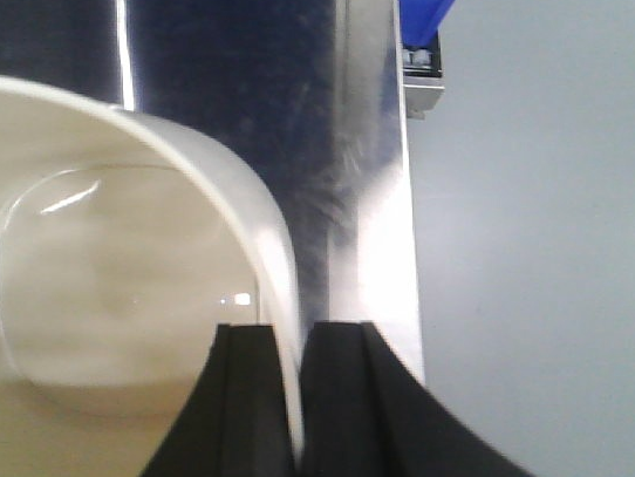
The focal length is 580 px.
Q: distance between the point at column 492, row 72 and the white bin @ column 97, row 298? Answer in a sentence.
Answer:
As the crow flies, the point at column 492, row 72 to the white bin @ column 97, row 298 is 120.0 cm.
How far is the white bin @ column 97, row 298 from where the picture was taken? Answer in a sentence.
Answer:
The distance between the lens and the white bin @ column 97, row 298 is 17.6 cm.
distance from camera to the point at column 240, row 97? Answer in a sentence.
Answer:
The camera is separated from the point at column 240, row 97 by 31.8 cm.
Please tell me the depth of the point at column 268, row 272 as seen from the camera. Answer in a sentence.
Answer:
The camera sees the point at column 268, row 272 at a depth of 10.7 cm.
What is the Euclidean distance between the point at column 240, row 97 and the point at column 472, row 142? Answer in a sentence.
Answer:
As the crow flies, the point at column 240, row 97 to the point at column 472, row 142 is 94.1 cm.
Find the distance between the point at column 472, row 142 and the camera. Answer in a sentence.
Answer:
The distance from the camera to the point at column 472, row 142 comes out to 118.1 cm.
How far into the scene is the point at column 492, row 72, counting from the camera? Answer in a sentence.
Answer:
Measured from the camera, the point at column 492, row 72 is 123.1 cm away.
